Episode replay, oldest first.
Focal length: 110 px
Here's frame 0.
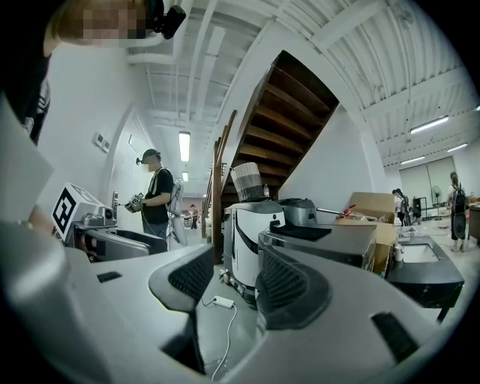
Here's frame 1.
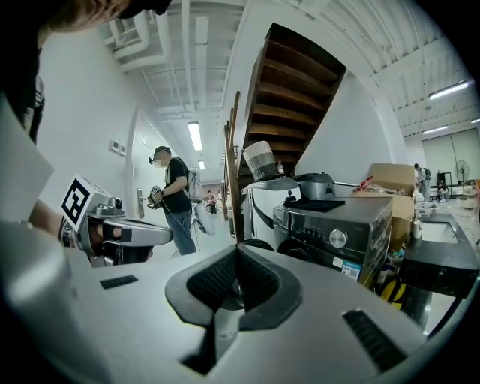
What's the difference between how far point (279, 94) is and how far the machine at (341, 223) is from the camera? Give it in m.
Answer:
About 0.78 metres.
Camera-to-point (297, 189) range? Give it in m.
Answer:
About 1.17 metres.
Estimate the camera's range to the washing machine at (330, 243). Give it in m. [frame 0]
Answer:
About 0.37 metres.
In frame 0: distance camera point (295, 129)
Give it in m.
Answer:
About 1.45 metres.
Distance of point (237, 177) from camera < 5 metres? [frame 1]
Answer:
Yes.
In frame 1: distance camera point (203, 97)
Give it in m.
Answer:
About 1.32 metres.
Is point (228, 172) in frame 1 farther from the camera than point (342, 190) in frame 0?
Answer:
Yes.
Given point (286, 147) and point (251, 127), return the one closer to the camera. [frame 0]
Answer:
Point (251, 127).
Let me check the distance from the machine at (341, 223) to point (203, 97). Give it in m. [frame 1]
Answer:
About 1.98 metres.
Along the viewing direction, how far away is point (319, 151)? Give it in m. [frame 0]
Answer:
About 1.58 metres.
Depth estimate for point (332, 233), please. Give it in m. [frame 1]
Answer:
About 0.33 metres.
